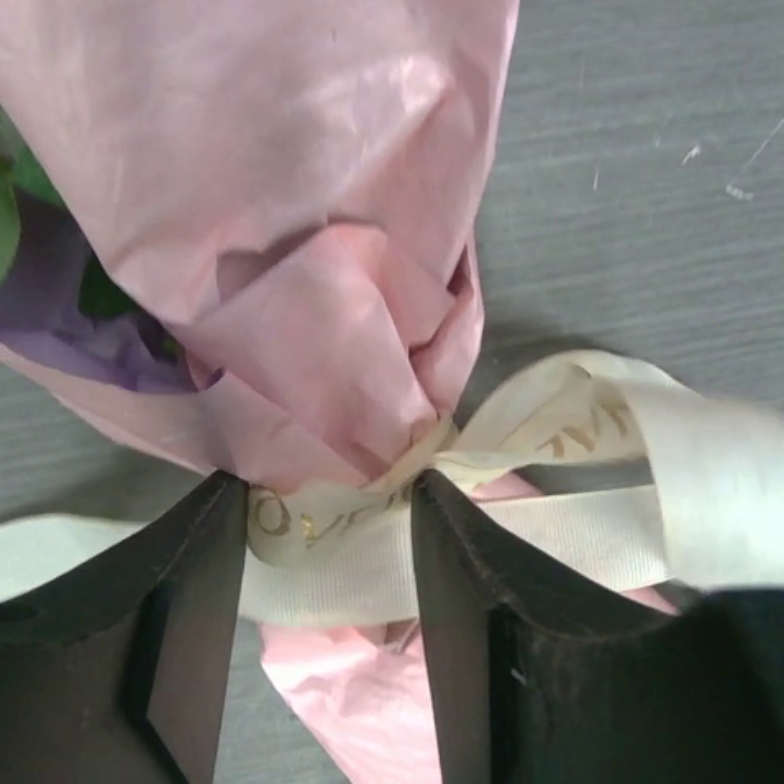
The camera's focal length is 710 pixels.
How far are the pincers' tips from the cream ribbon at pixel (717,528) in inches? Just the number.
Answer:
3.2
